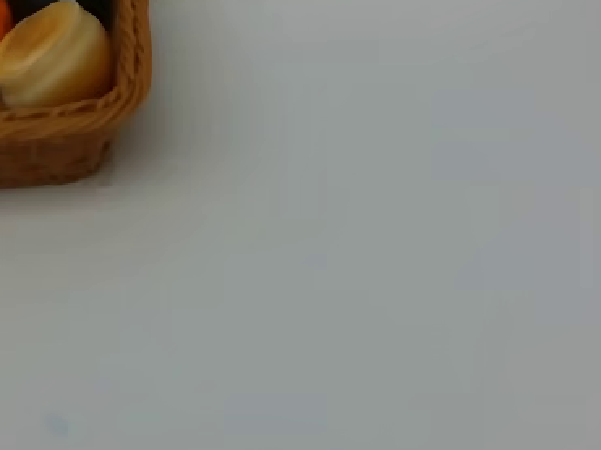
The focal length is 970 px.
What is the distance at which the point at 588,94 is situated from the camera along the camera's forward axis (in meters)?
0.578

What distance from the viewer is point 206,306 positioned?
1.537ft

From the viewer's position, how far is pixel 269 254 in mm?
492

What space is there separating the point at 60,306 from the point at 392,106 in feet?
0.743

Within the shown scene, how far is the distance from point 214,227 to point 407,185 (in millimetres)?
106

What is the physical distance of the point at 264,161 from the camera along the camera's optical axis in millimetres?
540

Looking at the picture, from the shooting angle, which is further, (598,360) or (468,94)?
(468,94)

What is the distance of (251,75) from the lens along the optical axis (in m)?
0.593

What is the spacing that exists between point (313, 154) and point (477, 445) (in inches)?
7.70

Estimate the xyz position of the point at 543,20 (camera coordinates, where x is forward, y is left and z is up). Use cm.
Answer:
(62.6, -14.8, 12.5)

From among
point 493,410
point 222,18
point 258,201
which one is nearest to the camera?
point 493,410

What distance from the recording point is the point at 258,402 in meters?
0.430

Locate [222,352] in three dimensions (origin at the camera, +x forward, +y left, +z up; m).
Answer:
(0.449, 0.036, -0.059)

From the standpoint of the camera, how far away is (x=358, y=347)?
0.452m

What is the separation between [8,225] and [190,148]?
0.110m

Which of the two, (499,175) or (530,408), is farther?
(499,175)

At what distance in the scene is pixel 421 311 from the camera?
1.533 ft

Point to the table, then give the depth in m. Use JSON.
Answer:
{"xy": [355, 201], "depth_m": 0.518}
